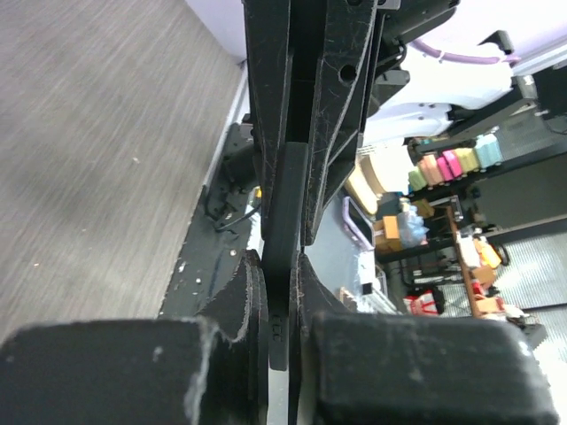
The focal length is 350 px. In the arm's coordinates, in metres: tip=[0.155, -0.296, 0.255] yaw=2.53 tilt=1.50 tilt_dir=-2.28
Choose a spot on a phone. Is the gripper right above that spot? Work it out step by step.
Phone: at (285, 199)
Spot straight below the gripper: (35, 340)
Offset right in the image: about -0.023 m (measured parallel to the ground, though from here the point appears right of the landing spot)
Offset up in the image: about 0.008 m
Image right, in the arm's axes = (cos(yaw), sin(yaw)) = (cos(2.53), sin(2.53)) = (-0.819, 0.574)
Image up, in the arm's axes = (-sin(yaw), cos(yaw)) = (-0.574, -0.819)
Move = offset right * image right + offset up * image up = -0.023 * (-0.819, 0.574) + 0.008 * (-0.574, -0.819) = (0.014, -0.020) m
New position = tip + move = (0.155, -0.296) + (0.014, -0.020) = (0.169, -0.316) m
Distance to move = sqrt(0.014^2 + (-0.020)^2) = 0.024 m
Lined up (within 0.02 m)? 0.024 >= 0.02, so no
